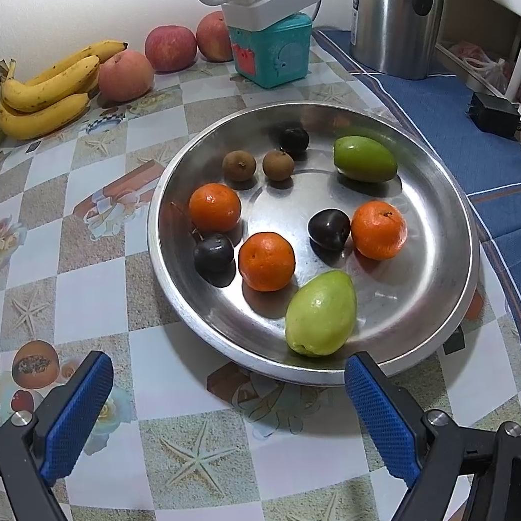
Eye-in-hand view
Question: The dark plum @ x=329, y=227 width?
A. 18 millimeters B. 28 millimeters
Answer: B

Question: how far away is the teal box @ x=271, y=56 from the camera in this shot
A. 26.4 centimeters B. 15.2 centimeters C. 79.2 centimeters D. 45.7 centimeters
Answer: A

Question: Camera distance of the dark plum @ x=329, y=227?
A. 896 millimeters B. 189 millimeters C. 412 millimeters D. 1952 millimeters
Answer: B

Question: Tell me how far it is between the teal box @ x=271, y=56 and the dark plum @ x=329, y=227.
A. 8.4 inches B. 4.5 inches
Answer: A

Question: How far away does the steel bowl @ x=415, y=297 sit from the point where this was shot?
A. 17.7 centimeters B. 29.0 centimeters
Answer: A

